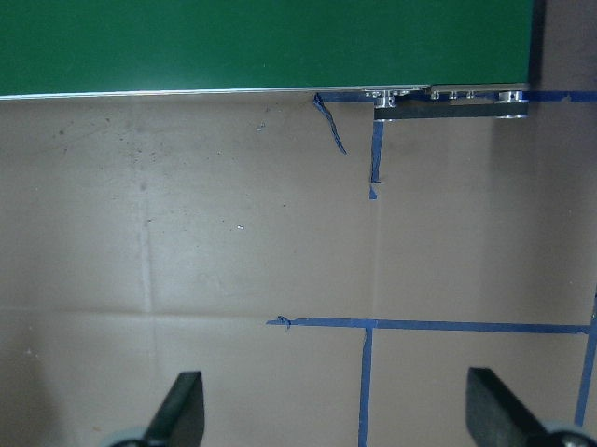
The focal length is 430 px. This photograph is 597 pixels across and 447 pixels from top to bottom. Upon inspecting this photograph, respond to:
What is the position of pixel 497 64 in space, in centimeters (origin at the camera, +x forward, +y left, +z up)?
(34.2, -15.4, 12.4)

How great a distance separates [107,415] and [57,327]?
124 millimetres

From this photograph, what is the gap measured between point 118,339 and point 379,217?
0.327m

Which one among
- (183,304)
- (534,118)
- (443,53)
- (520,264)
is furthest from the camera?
(183,304)

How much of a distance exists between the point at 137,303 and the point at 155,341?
4.9 cm

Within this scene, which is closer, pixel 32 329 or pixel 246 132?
pixel 246 132

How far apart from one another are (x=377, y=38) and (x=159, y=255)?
310 mm

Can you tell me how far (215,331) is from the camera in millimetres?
485

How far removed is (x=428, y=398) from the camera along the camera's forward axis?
48.5 cm

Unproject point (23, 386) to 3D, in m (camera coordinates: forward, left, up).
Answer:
(0.518, 0.339, -0.202)

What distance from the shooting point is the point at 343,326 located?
474 millimetres

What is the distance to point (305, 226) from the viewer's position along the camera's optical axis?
1.486 ft

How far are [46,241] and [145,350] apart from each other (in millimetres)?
164

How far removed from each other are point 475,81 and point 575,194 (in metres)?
0.179

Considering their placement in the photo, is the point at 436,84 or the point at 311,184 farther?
the point at 311,184

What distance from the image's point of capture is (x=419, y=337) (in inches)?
18.52

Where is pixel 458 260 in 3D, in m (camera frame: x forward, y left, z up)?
(0.450, -0.161, -0.041)

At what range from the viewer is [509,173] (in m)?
0.428

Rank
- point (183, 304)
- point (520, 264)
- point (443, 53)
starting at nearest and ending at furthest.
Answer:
point (443, 53), point (520, 264), point (183, 304)

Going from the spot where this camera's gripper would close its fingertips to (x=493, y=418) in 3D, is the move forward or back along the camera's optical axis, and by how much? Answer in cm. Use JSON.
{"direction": "back", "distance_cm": 3.5}

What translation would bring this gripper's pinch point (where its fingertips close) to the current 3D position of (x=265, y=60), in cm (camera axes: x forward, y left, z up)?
(19.4, 4.3, 19.2)

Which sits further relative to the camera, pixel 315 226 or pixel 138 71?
pixel 315 226

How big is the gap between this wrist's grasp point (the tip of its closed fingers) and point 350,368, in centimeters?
34.3

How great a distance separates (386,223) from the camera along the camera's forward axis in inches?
17.59

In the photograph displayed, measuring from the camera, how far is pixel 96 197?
46.1 cm

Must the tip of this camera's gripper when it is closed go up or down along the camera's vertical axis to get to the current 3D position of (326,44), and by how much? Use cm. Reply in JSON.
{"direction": "up", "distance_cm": 20.3}

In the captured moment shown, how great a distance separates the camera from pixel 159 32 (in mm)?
355
